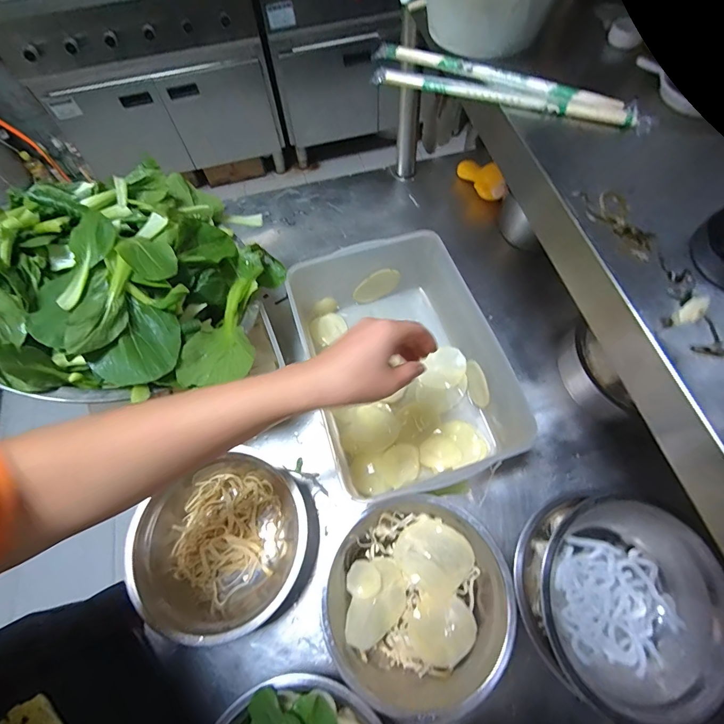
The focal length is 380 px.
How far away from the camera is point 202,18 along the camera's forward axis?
1.149m

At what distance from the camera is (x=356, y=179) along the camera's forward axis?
72.3cm

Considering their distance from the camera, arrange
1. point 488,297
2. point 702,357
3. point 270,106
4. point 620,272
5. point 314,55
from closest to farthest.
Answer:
point 702,357
point 620,272
point 488,297
point 314,55
point 270,106

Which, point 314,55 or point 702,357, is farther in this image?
point 314,55

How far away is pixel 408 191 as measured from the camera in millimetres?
714

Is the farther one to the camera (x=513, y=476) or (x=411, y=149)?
(x=411, y=149)

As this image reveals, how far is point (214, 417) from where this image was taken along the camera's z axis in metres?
0.272

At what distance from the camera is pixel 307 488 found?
490 millimetres

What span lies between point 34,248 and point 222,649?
0.468 metres

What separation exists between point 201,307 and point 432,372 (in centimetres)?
31.5

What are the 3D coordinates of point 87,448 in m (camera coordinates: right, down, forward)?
(-0.181, 0.057, 0.249)

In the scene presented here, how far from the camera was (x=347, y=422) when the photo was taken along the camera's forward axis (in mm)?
515

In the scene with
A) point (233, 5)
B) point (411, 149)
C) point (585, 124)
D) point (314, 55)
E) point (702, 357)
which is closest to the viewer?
point (702, 357)

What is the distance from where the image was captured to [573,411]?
518 millimetres

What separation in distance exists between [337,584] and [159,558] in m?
0.211

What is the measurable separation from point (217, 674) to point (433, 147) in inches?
33.55

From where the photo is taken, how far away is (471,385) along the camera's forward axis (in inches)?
20.17

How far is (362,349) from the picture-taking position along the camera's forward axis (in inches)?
11.97

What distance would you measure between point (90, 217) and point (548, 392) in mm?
596

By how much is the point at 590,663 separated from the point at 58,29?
1.853 m

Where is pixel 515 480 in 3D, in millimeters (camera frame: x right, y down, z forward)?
(199, 154, 489)

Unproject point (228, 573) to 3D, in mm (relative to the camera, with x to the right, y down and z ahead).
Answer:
(-158, 248, 444)

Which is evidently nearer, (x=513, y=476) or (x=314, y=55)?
(x=513, y=476)
